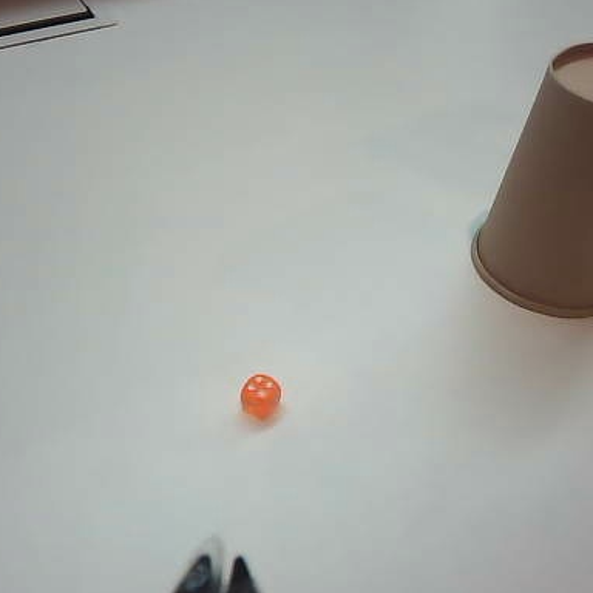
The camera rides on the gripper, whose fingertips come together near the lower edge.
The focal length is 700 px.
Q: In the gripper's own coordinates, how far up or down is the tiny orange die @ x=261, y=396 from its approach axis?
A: The gripper should go 7.3 centimeters down.
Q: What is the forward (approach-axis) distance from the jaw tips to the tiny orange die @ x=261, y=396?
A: About 14.2 centimeters along the axis.
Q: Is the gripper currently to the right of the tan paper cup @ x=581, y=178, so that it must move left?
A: No.
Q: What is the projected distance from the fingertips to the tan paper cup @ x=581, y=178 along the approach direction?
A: 18.9 centimeters in the pointing direction.
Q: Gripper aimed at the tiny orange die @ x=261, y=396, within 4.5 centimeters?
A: No.
